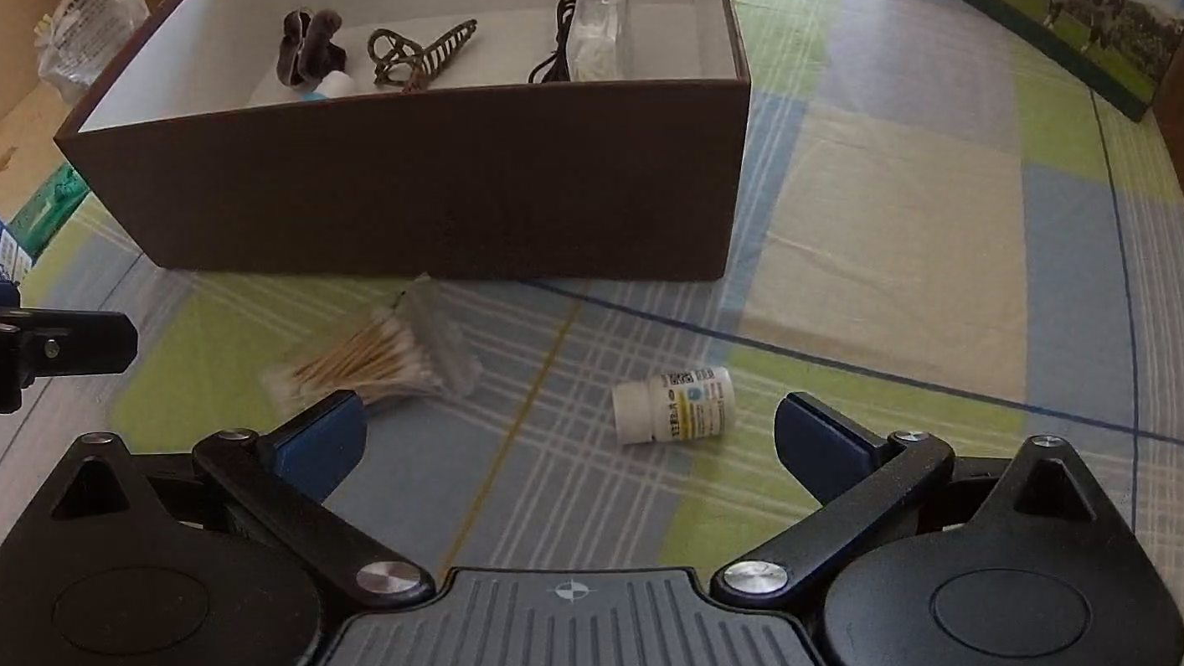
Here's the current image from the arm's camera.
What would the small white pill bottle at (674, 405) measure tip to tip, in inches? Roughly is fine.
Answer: around 2 in
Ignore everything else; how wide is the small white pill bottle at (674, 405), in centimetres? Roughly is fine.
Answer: around 3 cm
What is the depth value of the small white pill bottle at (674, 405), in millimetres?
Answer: around 235 mm
